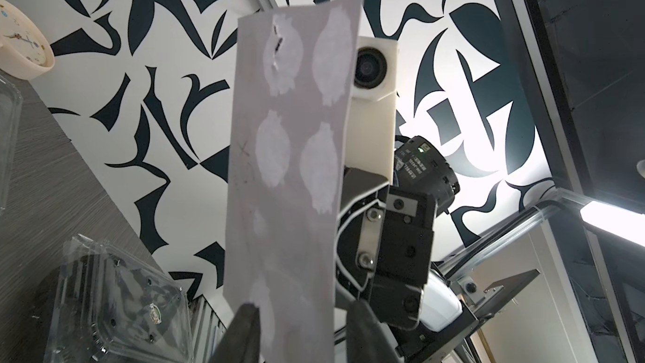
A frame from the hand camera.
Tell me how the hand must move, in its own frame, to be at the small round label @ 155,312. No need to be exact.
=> 7 in to the left, 11 in down, 8 in forward.
